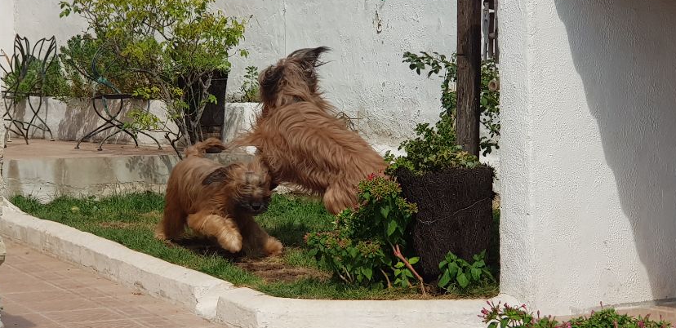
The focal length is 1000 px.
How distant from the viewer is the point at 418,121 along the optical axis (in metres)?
11.1

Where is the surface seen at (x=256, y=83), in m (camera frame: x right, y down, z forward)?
(-1.09, -1.08, 13.47)

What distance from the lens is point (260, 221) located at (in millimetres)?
10535

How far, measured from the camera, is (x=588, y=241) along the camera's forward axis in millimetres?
6750

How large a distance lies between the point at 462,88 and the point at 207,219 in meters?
2.55

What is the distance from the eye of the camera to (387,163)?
8.12 m

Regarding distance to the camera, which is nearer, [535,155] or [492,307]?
[492,307]

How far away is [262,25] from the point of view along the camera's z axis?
13355 millimetres

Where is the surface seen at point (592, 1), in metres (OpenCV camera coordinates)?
(1.69, -1.08, 6.67)

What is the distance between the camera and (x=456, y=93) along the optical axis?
7731 millimetres

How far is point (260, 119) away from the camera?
348 inches

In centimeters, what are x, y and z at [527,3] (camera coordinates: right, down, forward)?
(121, -103, 642)

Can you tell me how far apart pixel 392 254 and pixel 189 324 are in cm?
152

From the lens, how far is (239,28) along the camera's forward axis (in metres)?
11.9

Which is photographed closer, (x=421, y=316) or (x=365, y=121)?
(x=421, y=316)

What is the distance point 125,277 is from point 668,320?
4.24 metres

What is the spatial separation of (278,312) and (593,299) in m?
2.14

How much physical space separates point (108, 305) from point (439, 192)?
8.76 feet

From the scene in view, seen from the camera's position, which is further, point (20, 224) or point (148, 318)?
point (20, 224)

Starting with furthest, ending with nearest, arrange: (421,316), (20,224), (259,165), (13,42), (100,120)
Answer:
1. (13,42)
2. (100,120)
3. (20,224)
4. (259,165)
5. (421,316)

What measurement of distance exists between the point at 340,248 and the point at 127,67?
23.3 ft

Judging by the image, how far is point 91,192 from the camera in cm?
1217

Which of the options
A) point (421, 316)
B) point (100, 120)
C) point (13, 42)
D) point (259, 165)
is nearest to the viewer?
point (421, 316)
